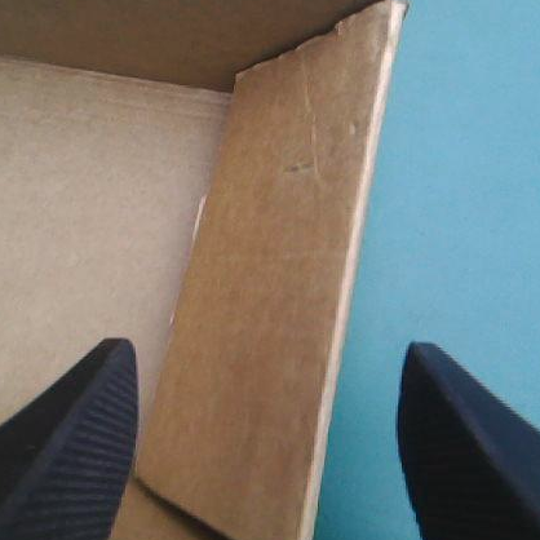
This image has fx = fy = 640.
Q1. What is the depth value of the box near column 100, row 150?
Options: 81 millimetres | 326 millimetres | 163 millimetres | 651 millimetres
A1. 326 millimetres

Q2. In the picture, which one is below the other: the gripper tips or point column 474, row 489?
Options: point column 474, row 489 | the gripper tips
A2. point column 474, row 489

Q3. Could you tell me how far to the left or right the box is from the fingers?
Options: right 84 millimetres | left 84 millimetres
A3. left 84 millimetres

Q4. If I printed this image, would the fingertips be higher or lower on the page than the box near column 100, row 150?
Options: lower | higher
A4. lower

